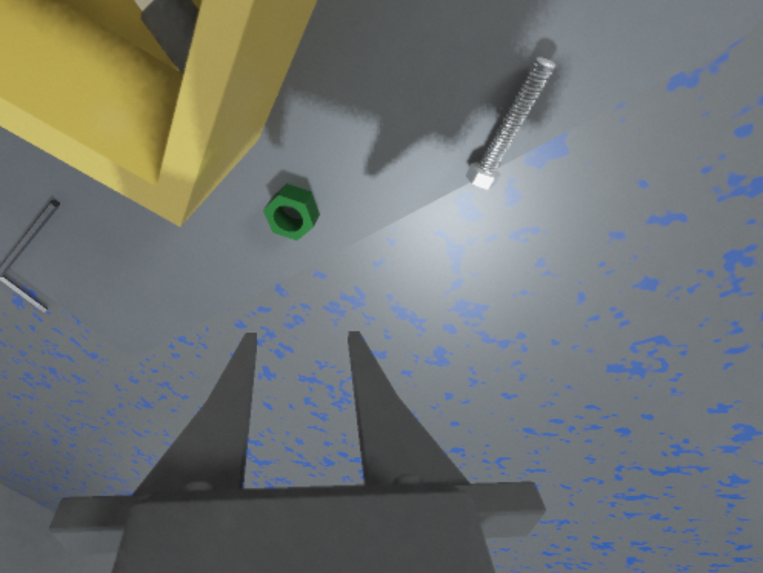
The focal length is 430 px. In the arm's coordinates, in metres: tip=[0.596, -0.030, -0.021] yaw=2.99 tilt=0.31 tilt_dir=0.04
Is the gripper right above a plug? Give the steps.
Plug: pixel (157, 2)
Where the gripper would land: (342, 233)
Offset right in the image ≈ -0.047 m
Offset up in the image ≈ 0.071 m
Image right, in the arm's axes = (cos(yaw), sin(yaw)) = (cos(2.99), sin(2.99)) = (-0.989, 0.151)
Image up, in the arm's axes = (-sin(yaw), cos(yaw)) = (-0.151, -0.989)
Move = offset right × image right + offset up × image up = -0.047 × (-0.989, 0.151) + 0.071 × (-0.151, -0.989) = (0.036, -0.077) m
New position = tip + move = (0.596, -0.030) + (0.036, -0.077) = (0.632, -0.107) m
Distance to move = √(0.036² + (-0.077)²) = 0.085 m
Lined up (within 0.02 m)? 0.085 ≥ 0.02, so no
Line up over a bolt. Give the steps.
Bolt: pixel (509, 125)
Where the gripper would land: (342, 233)
Offset right in the image ≈ 0.043 m
Offset up in the image ≈ 0.047 m
Image right, in the arm's axes = (cos(yaw), sin(yaw)) = (cos(2.99), sin(2.99)) = (-0.989, 0.151)
Image up, in the arm's axes = (-sin(yaw), cos(yaw)) = (-0.151, -0.989)
Move = offset right × image right + offset up × image up = 0.043 × (-0.989, 0.151) + 0.047 × (-0.151, -0.989) = (-0.050, -0.040) m
New position = tip + move = (0.596, -0.030) + (-0.050, -0.040) = (0.546, -0.070) m
Distance to move = √((-0.050)² + (-0.040)²) = 0.064 m
Lined up to begin with (within 0.02 m)? 0.064 ≥ 0.02, so no
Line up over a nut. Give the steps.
Nut: pixel (286, 221)
Where the gripper would land: (342, 233)
Offset right in the image ≈ -0.020 m
Offset up in the image ≈ 0.003 m
Image right, in the arm's axes = (cos(yaw), sin(yaw)) = (cos(2.99), sin(2.99)) = (-0.989, 0.151)
Image up, in the arm's axes = (-sin(yaw), cos(yaw)) = (-0.151, -0.989)
Move = offset right × image right + offset up × image up = -0.020 × (-0.989, 0.151) + 0.003 × (-0.151, -0.989) = (0.019, -0.006) m
New position = tip + move = (0.596, -0.030) + (0.019, -0.006) = (0.615, -0.036) m
Distance to move = √(0.019² + (-0.006)²) = 0.01992 m
Lined up to begin with (within 0.02 m)? 0.01992 < 0.02, so yes
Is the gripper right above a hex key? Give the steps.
Hex key: pixel (20, 250)
Where the gripper would land: (342, 233)
Offset right in the image ≈ -0.157 m
Offset up in the image ≈ -0.041 m
Image right, in the arm's axes = (cos(yaw), sin(yaw)) = (cos(2.99), sin(2.99)) = (-0.989, 0.151)
Image up, in the arm's axes = (-sin(yaw), cos(yaw)) = (-0.151, -0.989)
Move = offset right × image right + offset up × image up = -0.157 × (-0.989, 0.151) + (-0.041) × (-0.151, -0.989) = (0.161, 0.017) m
New position = tip + move = (0.596, -0.030) + (0.161, 0.017) = (0.757, -0.013) m
Distance to move = √(0.161² + 0.017²) = 0.162 m
Lined up (within 0.02 m)? 0.162 ≥ 0.02, so no
